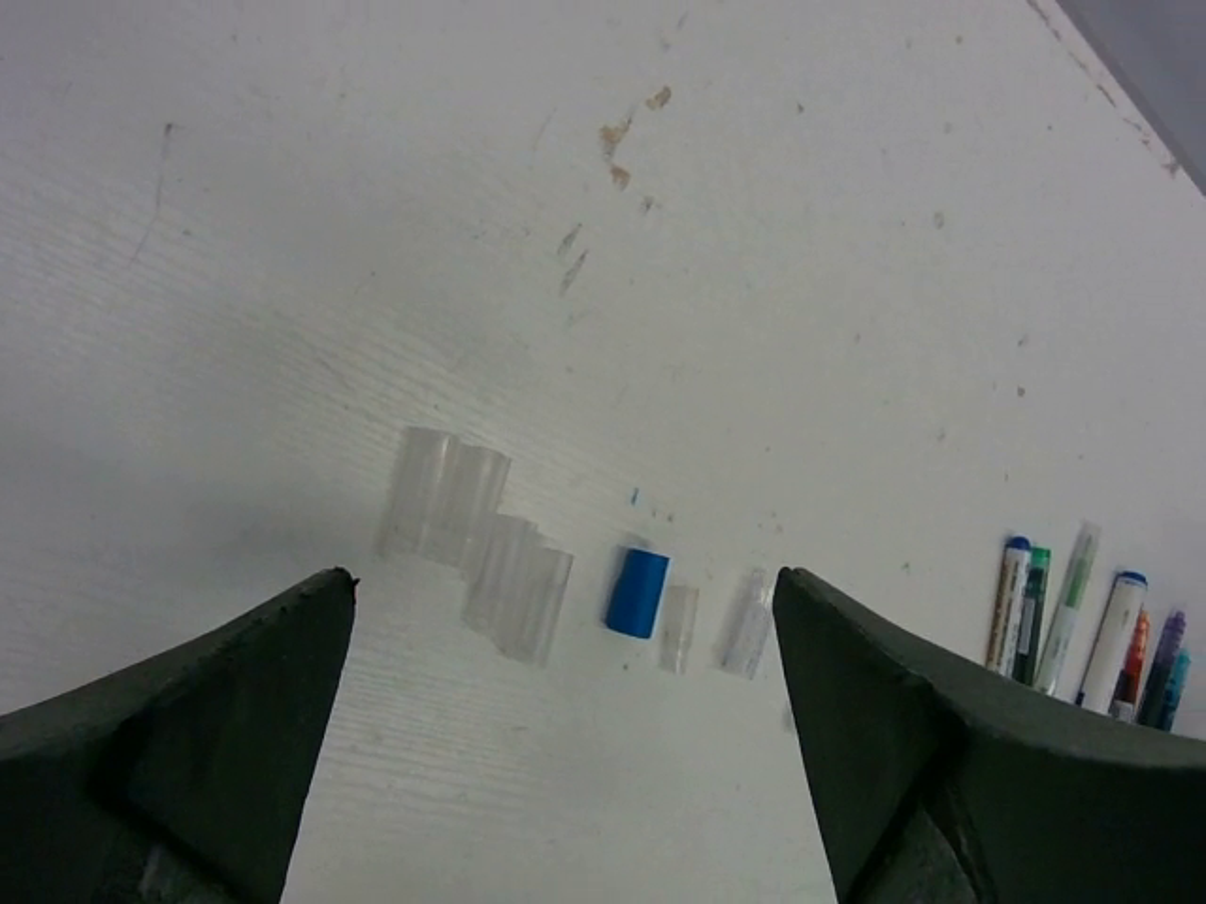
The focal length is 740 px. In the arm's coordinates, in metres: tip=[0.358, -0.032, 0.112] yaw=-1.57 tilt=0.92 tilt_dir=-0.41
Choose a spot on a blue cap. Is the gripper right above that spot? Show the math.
Blue cap: pixel (635, 592)
Spot straight below the gripper: (436, 526)
Gap right in the picture ~ 0.070 m
Gap up in the picture ~ -0.026 m
Picture right, in the arm's axes = (cos(yaw), sin(yaw)) = (cos(-1.57), sin(-1.57)) = (0.001, -1.000)
Picture up, in the arm's axes = (-sin(yaw), cos(yaw)) = (1.000, 0.001)
Move = gap right * picture right + gap up * picture up = 0.070 * (0.001, -1.000) + (-0.026) * (1.000, 0.001) = (-0.026, -0.070) m
Target = tip + move = (0.358, -0.032) + (-0.026, -0.070) = (0.332, -0.102) m
Distance to move = sqrt((-0.026)**2 + (-0.070)**2) = 0.075 m
Lined up (within 0.02 m)? 0.075 >= 0.02, so no
